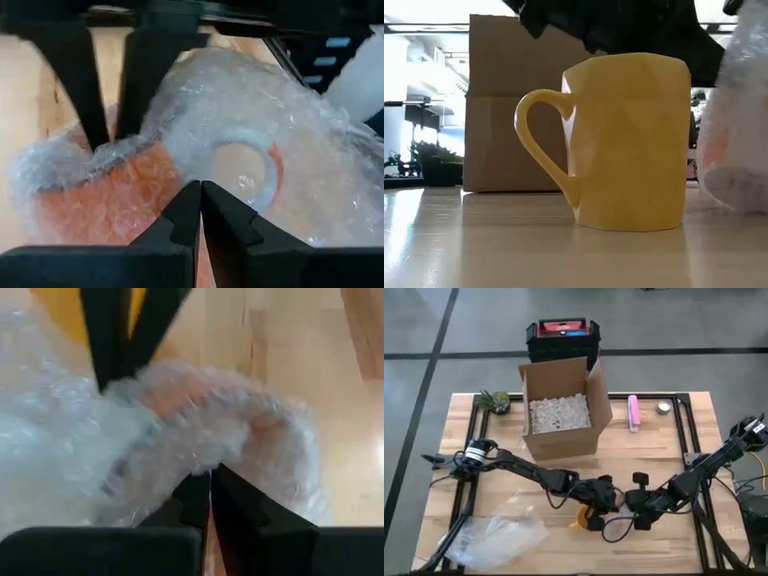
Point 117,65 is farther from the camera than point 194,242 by 10.3 inches.
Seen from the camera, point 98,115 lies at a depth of 4.5 inches.
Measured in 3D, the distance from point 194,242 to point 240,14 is 3.9 inches.
